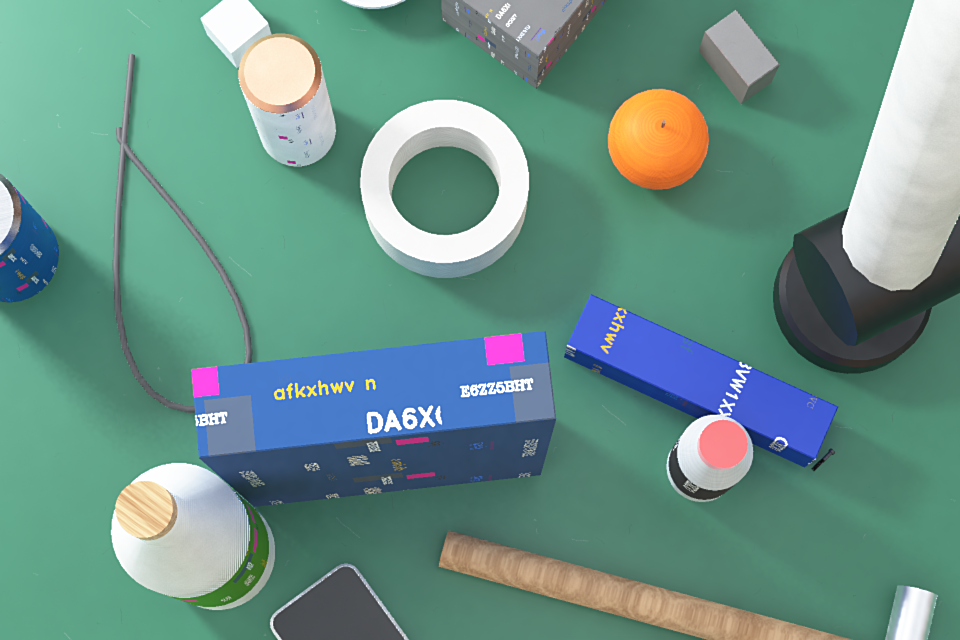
From this vantage point, how far off is the surface at (461, 515), in meters? Roughly is fine. Format: JSON -> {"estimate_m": 1.3}
Need the camera-distance difference: the surface at (417, 518) minus the bottle located at (192, 537). (Unit: meters) Roughly is fine. Format: JSON -> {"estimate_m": 0.2}
Estimate how far from the lens the box located at (699, 380) is. (Unit: meters) Roughly is fine. Format: JSON -> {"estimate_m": 1.3}
How far is the surface at (207, 21) from where the picture was taken, in meters? Roughly is fine. Format: JSON -> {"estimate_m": 1.4}
Say the depth of the cube located at (235, 27). (Unit: meters) Roughly is fine. Format: JSON -> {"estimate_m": 1.4}
Checking: how far is the bottle located at (192, 537) from the cube located at (235, 27), in meters? Roughly is fine. Format: JSON -> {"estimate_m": 0.4}
Is the camera closer to the surface at (372, 486) than to the surface at (171, 510)? Format: JSON -> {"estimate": false}
